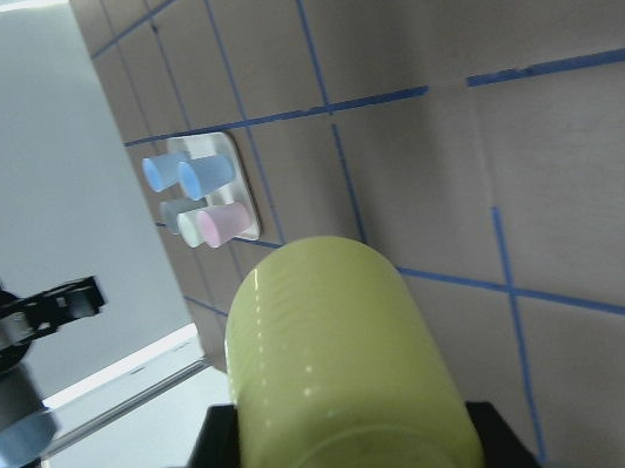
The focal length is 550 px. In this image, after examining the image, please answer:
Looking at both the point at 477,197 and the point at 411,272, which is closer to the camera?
the point at 477,197

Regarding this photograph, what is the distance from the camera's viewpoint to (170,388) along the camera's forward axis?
1.773 m

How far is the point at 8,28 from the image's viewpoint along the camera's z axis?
150.9cm

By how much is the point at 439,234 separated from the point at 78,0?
1170 mm

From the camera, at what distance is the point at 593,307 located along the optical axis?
21.49 inches

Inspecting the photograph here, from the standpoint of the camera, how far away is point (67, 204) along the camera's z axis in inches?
63.62

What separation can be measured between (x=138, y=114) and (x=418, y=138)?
0.910 m

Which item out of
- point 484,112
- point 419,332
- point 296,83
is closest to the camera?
point 419,332

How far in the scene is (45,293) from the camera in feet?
1.429

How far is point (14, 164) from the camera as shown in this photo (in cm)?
154.4

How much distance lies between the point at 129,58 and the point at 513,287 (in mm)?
1016

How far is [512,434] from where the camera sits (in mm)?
132

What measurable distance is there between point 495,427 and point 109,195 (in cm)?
168.2

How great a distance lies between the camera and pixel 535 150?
530mm

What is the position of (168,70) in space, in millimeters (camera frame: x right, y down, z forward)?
(-293, -332, 1110)

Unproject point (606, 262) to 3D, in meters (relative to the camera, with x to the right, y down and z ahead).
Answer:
(0.278, 0.027, 0.516)

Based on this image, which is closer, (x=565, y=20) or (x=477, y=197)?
(x=565, y=20)

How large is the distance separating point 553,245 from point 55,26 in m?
1.535

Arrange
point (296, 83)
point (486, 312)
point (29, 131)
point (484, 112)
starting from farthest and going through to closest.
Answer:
point (29, 131)
point (296, 83)
point (486, 312)
point (484, 112)

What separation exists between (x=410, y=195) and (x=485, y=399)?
294 millimetres

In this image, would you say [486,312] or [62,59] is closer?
[486,312]

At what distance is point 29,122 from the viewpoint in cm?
155.8

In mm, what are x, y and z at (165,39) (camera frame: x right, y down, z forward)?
(-289, -382, 1068)
